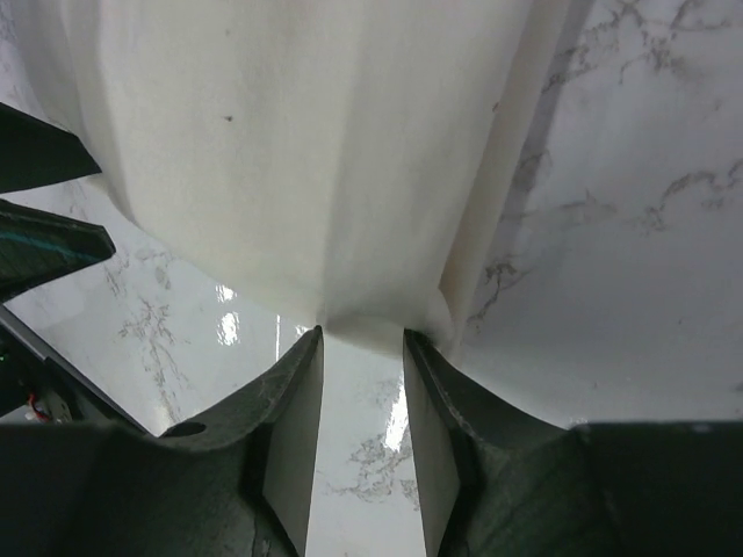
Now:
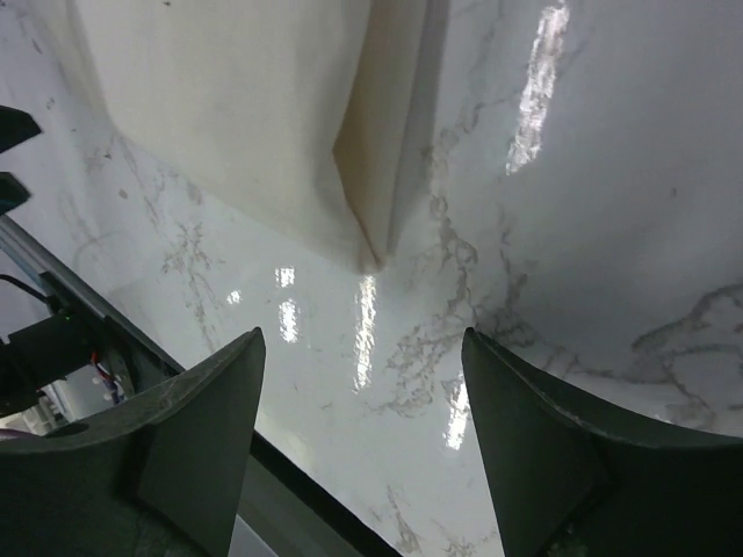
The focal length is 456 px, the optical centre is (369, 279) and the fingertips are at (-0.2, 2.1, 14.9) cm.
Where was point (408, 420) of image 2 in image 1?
[367, 504]
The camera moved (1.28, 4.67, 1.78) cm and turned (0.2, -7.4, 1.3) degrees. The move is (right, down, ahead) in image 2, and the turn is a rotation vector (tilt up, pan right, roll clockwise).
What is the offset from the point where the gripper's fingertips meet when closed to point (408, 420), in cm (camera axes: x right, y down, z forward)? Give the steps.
In image 1: (367, 504)
Lens distortion: small
With the camera's turn undone = (367, 504) rotated by (-0.2, 7.4, -1.3) degrees = (431, 507)
Disparity in y = 507 - 420 = 87 px
Pixels from centre = 507 - 279 = 228 px
Depth = (focal length * move down - pixels from centre * move ahead) / disparity = (456 * 4.67 - 228 * 1.78) / 87 = (2129.52 - 405.84) / 87 = 1723.68 / 87 = 19.8 cm
Right of the camera = (x - centre x) * depth / focal length = (408 - 369) * 19.8 / 456 = 1.7 cm
Down from the camera = (y - centre y) * depth / focal length = (420 - 279) * 19.8 / 456 = 6.1 cm
From the fingertips = (right, down, depth) - fingertips = (1.7, 6.1, 19.8) - (-0.2, 2.1, 14.9) = (1.9, 4.0, 4.9) cm
If I closed now, would that point be between the fingertips? no
